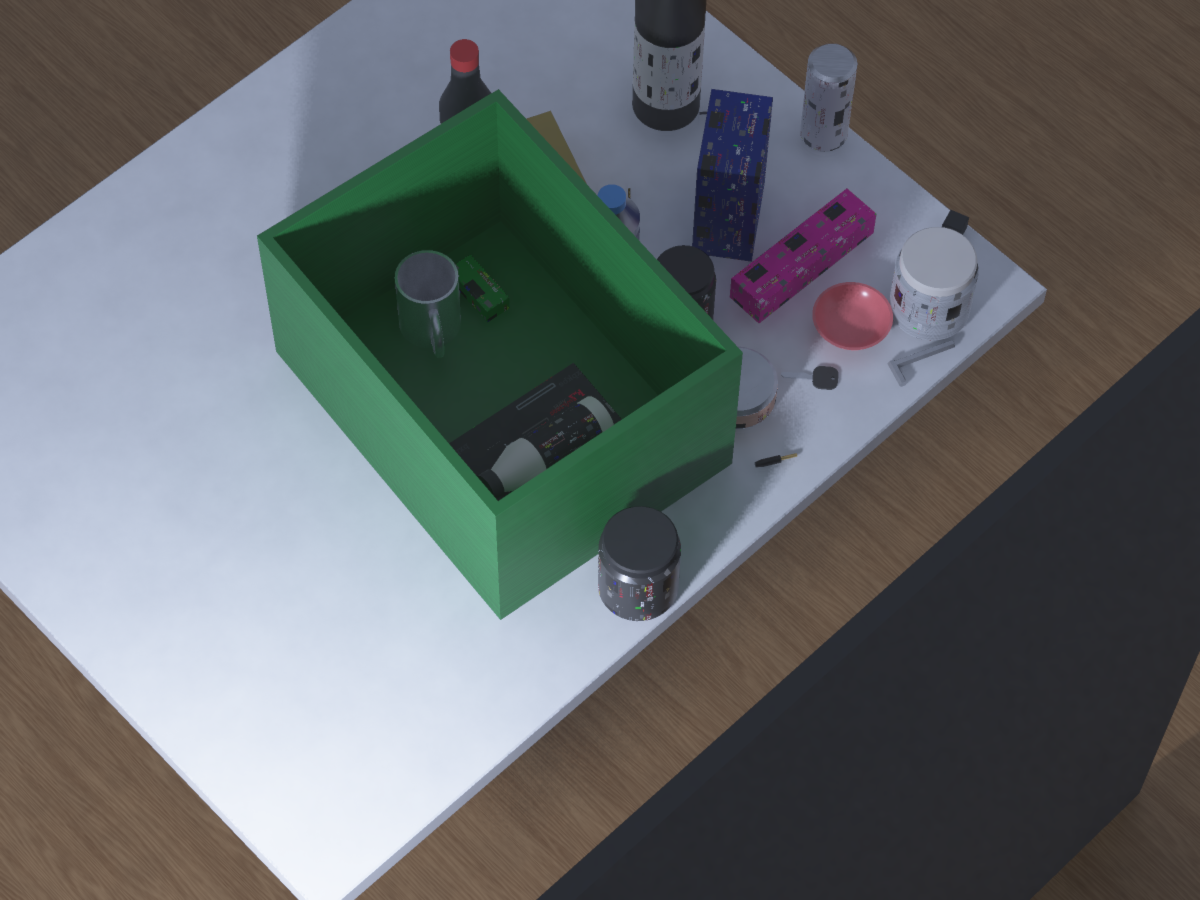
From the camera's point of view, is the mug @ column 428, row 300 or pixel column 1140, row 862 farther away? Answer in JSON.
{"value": "pixel column 1140, row 862"}
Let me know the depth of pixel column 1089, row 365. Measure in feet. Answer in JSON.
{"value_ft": 13.5}
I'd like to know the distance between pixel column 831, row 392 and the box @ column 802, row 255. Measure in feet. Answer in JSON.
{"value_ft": 0.5}
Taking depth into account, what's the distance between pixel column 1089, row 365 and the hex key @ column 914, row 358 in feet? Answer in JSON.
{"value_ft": 3.5}
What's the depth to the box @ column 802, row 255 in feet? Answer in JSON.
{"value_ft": 10.3}
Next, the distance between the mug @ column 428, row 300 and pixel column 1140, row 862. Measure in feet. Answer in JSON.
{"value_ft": 4.2}
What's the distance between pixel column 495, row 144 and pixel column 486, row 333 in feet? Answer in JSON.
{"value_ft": 0.7}
